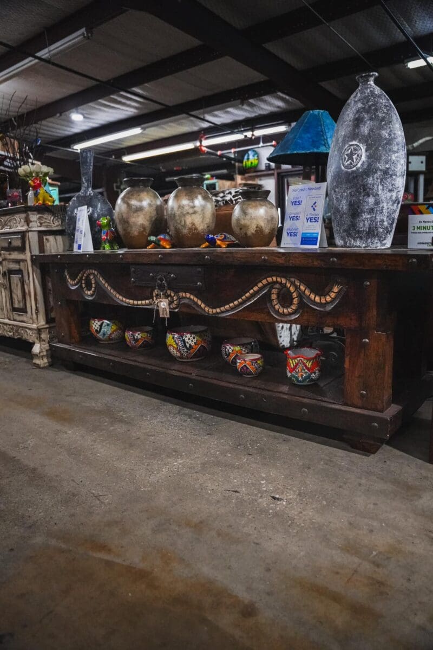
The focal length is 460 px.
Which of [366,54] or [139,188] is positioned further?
[366,54]

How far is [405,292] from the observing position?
1650 mm

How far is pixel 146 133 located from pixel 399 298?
8331mm

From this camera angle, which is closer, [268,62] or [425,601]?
[425,601]

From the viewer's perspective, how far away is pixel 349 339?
5.18 feet

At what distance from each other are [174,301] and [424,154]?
22.1ft

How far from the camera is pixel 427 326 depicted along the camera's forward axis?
6.50 feet

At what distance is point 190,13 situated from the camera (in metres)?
4.01

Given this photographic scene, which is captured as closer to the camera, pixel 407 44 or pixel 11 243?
pixel 11 243

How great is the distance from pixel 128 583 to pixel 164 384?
1.14 meters

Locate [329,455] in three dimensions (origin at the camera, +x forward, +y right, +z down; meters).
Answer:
(1.62, 0.39, 0.46)

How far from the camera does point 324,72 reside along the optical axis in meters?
5.68

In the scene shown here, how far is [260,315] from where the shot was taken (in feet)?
5.85

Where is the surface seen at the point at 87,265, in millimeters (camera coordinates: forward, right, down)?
(2436, -676, -310)

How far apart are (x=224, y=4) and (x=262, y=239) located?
3229 millimetres

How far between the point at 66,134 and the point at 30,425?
8176 millimetres

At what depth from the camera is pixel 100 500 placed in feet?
4.56

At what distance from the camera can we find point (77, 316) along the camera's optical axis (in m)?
2.74

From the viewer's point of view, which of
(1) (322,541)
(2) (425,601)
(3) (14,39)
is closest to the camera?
(2) (425,601)

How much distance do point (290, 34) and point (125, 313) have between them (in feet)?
11.1

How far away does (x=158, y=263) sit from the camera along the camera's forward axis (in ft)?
6.64

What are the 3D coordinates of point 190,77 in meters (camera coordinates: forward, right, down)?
(5.93, -0.34, -3.17)

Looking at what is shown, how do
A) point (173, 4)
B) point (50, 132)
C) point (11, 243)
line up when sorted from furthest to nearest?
point (50, 132) > point (173, 4) > point (11, 243)
